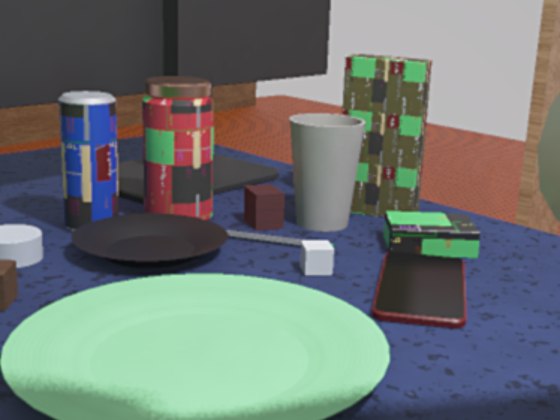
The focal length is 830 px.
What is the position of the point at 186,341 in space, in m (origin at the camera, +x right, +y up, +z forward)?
(-0.066, -0.094, 0.596)

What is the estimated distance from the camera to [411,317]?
642 mm

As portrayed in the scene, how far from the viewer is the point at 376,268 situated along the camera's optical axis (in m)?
0.767

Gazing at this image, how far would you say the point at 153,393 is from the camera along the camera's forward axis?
0.522m

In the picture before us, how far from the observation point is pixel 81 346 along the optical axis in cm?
57.8

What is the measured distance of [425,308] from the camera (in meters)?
0.656

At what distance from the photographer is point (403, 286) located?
70.2 centimetres

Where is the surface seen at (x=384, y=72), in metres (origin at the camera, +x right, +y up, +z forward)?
(0.111, 0.146, 0.886)

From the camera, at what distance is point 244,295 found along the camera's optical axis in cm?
66.4

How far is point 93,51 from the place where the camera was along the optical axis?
92.1 cm

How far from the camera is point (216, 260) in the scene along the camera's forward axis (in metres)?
0.773

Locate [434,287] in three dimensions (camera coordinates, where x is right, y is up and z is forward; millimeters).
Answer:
(132, -66, 701)
